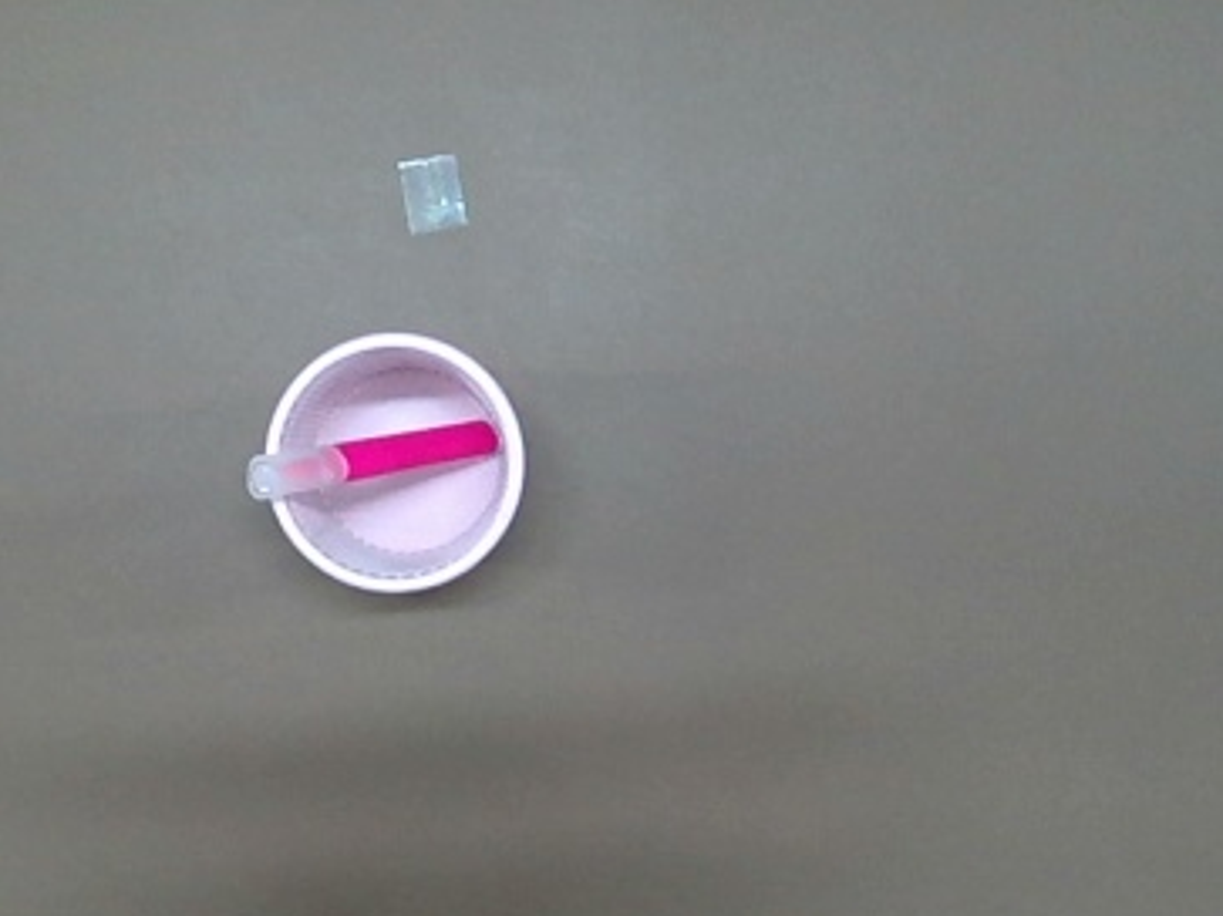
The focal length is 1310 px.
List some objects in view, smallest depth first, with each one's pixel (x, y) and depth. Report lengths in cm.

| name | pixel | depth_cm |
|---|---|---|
| pink marker | [358, 459] | 48.5 |
| clear tape piece | [432, 193] | 53.7 |
| white plastic cup | [416, 530] | 54.4 |

